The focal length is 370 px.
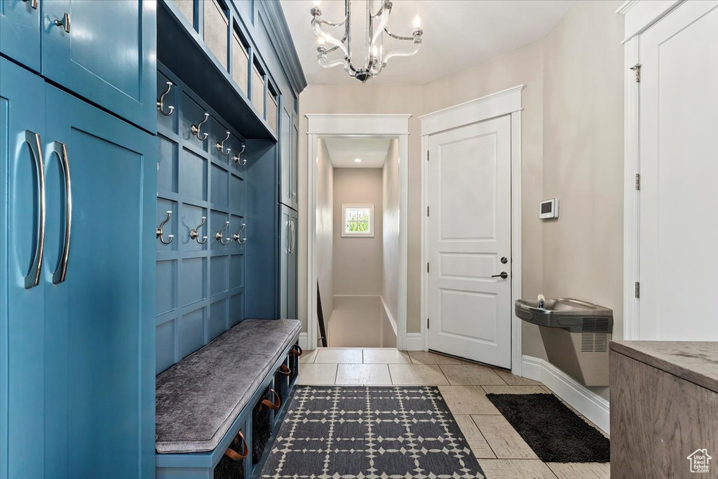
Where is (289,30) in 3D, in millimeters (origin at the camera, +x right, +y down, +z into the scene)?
(-530, -1588, 2812)

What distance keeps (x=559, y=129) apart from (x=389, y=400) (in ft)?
7.60

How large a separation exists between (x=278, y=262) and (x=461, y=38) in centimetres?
228

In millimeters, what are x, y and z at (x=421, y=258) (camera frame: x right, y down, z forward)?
(630, 190, 3719)

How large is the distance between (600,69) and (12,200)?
2.80m

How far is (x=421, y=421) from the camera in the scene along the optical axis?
225 centimetres

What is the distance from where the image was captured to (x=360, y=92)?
380 cm

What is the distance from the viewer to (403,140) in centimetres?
378

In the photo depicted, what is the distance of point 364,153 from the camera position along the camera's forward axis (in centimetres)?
658

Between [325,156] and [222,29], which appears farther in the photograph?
[325,156]

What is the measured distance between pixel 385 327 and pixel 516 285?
3.31 metres

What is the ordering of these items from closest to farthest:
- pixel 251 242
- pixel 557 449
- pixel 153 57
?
pixel 153 57 → pixel 557 449 → pixel 251 242

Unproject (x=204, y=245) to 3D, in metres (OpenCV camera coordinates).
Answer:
(-0.81, 0.03, 1.94)

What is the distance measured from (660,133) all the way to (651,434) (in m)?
1.51

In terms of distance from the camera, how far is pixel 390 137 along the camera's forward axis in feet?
12.4

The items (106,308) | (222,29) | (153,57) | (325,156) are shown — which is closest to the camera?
(106,308)

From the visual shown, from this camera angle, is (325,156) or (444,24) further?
(325,156)

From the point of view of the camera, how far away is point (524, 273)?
3.09 metres

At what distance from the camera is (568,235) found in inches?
102

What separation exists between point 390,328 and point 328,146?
10.1ft

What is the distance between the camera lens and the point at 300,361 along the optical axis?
3426 millimetres

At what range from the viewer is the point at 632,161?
1969mm

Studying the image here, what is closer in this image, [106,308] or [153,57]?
[106,308]
